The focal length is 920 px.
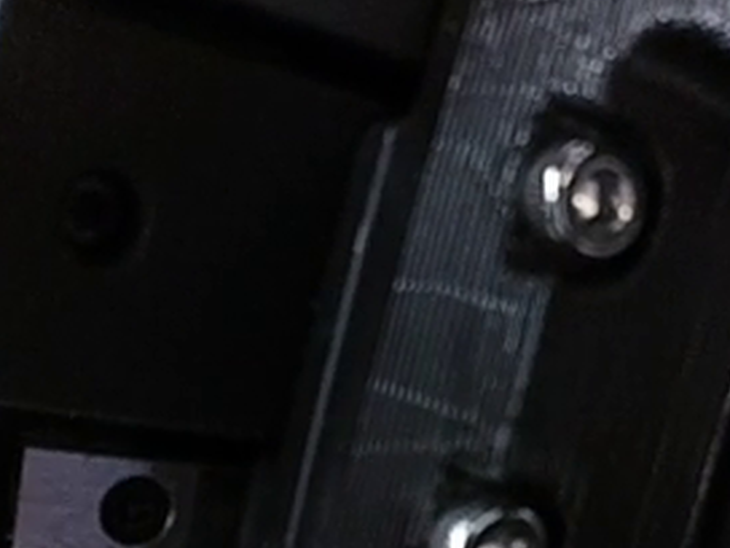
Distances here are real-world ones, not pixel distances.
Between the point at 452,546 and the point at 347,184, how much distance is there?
1.01 inches

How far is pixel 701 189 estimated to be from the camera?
0.170 feet

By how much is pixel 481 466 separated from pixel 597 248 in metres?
0.014

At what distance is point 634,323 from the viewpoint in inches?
2.05

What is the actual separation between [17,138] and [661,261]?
0.041 meters

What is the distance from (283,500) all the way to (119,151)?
0.087 ft

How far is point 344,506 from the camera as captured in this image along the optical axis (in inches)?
2.18

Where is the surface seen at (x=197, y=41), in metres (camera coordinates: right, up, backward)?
(-0.011, 0.015, -0.058)

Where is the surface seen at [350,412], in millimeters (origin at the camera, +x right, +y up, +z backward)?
(-1, -9, -56)

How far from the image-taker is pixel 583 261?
51mm

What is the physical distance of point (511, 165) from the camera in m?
0.052

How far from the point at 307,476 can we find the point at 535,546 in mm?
17

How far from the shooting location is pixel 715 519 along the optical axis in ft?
0.198

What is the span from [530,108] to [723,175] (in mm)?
13

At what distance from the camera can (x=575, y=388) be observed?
2.02 inches

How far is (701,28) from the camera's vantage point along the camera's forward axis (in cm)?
4.6

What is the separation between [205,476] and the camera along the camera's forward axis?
7.0 cm

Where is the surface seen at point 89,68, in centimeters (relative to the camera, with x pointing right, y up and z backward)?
(-1.8, 1.3, -5.7)
